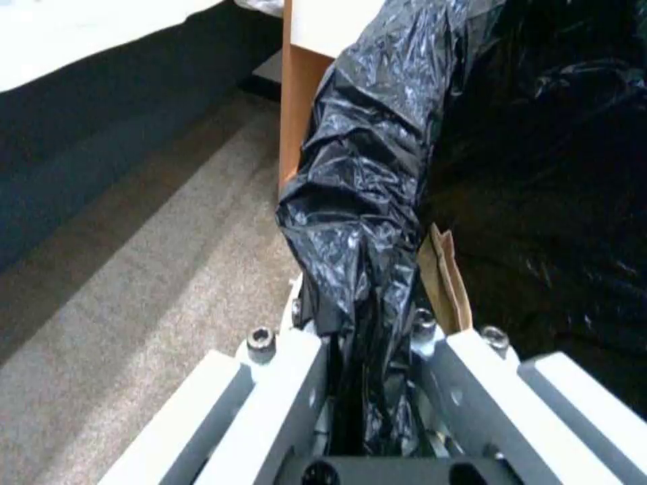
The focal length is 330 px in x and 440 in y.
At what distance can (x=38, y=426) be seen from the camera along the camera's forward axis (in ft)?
1.389

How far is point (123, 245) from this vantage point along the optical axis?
62.3 cm

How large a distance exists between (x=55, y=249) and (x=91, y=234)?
58 millimetres

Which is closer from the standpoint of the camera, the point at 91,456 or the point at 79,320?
the point at 91,456

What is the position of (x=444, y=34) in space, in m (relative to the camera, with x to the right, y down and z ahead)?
(0.050, -0.063, 0.134)

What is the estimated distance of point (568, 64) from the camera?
0.165 metres

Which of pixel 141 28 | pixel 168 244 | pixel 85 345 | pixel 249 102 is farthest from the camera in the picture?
pixel 249 102

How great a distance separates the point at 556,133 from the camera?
0.604 ft

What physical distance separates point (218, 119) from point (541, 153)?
0.890m

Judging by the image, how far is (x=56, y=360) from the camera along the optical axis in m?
0.478

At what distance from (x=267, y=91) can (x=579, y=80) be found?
0.990m

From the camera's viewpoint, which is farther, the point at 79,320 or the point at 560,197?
the point at 79,320

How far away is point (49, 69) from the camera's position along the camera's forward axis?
0.273 m

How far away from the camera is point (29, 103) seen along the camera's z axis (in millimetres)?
309

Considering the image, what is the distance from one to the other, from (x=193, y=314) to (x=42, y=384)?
0.680 ft

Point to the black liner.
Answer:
(357, 222)

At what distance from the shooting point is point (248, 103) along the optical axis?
3.357ft

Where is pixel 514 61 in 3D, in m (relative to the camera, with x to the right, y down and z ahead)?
(0.097, -0.067, 0.164)
